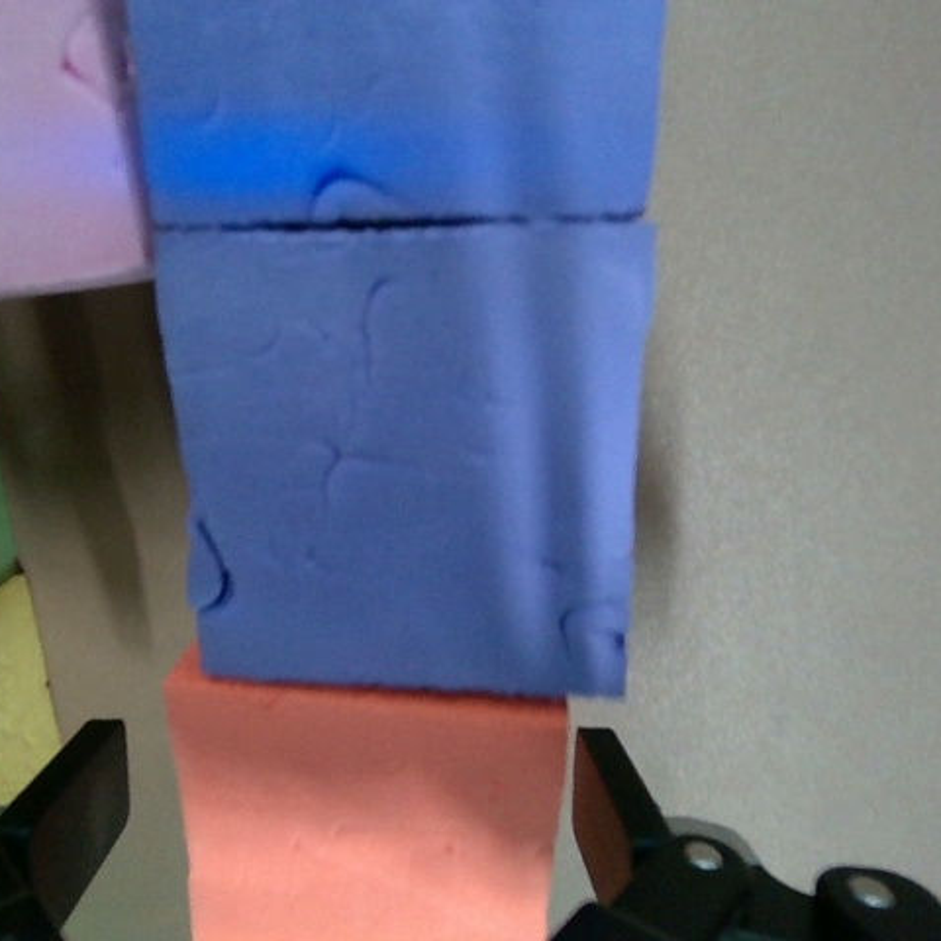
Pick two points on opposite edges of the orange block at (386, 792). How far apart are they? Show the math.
Physical size ≈ 5.9 cm
Edge pixels: (181, 792), (561, 792)
Apparent size = 561 − 181 = 380 px
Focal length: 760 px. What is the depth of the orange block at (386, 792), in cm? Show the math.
Depth = focal length × physical size / apparent size = 760 × 5.9 / 380 = 11.8 cm
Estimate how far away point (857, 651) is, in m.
0.157
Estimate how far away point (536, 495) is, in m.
0.094
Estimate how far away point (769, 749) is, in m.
0.167
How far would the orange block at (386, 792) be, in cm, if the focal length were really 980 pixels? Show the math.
Depth = focal length × physical size / apparent size = 980 × 5.9 / 380 = 15.2 cm
